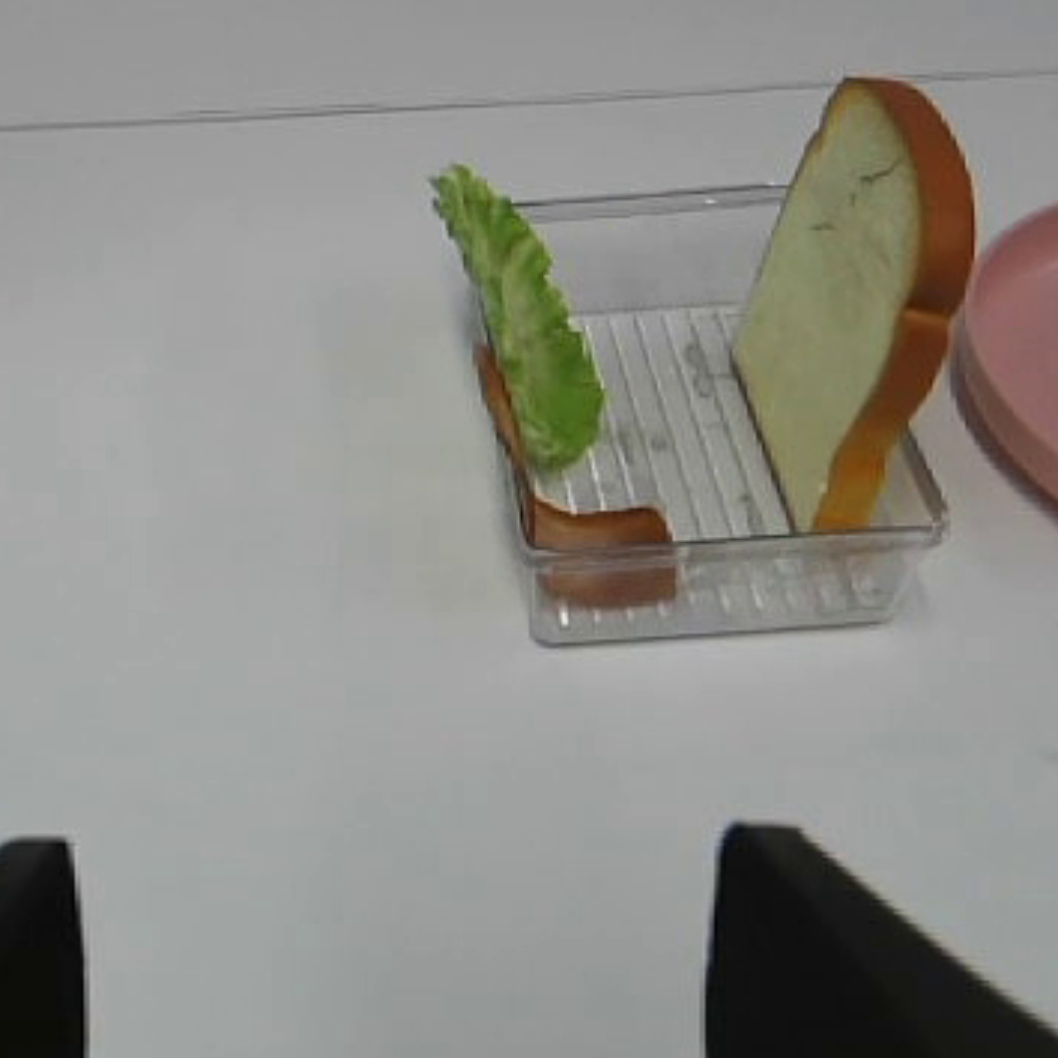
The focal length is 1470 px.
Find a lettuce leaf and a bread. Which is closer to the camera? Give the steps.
Lettuce leaf: at (554, 387), depth ≈ 52.7 cm
Bread: at (874, 240), depth ≈ 46.0 cm
Comparison: 46.0 < 52.7
Closer: bread
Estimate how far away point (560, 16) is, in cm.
77.9
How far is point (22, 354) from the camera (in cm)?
59.5
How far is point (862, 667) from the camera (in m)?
0.48
